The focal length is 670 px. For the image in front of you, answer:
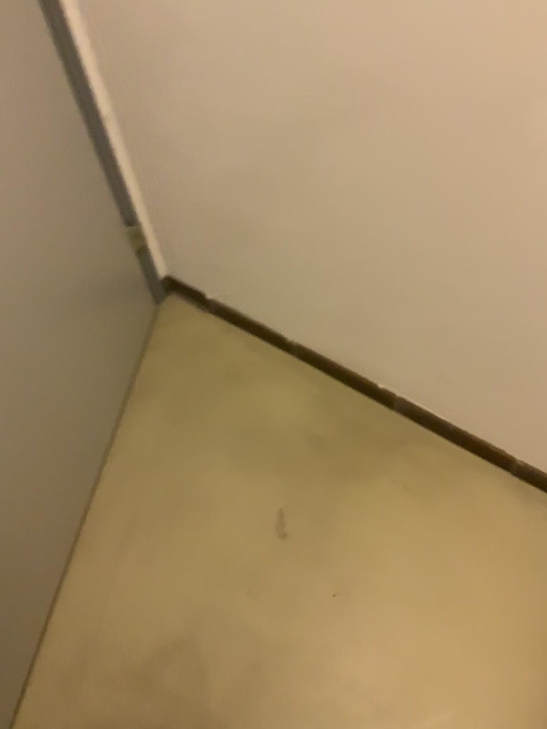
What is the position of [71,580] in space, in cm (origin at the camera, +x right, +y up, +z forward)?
(-38, -41, 128)

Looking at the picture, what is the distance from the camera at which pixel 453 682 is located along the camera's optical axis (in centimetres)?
113

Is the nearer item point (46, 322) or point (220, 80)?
point (220, 80)

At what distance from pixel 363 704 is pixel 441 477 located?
434 mm

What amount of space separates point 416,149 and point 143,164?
62cm

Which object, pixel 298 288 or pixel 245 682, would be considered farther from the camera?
pixel 298 288

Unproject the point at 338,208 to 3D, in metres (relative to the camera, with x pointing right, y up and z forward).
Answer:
(0.10, 0.24, 1.04)

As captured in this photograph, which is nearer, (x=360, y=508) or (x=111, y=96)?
(x=111, y=96)

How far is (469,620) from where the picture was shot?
3.87 feet

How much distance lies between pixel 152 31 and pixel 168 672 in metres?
1.06

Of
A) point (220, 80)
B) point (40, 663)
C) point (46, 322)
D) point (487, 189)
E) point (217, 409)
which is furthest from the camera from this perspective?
point (217, 409)

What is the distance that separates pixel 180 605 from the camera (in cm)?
124

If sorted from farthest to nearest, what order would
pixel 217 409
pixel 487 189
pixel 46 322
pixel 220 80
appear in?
pixel 217 409 → pixel 46 322 → pixel 220 80 → pixel 487 189

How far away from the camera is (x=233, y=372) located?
1.51 m

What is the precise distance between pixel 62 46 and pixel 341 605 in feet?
3.51

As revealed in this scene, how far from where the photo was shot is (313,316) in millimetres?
1340

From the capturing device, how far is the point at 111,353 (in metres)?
1.40

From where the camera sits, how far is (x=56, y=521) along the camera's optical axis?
123cm

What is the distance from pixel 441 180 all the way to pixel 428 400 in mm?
559

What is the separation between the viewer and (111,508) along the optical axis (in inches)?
53.4

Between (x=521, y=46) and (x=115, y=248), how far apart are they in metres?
0.90

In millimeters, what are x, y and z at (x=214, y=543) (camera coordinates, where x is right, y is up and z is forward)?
(-113, -343, 1298)

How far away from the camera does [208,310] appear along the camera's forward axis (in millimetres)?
1592
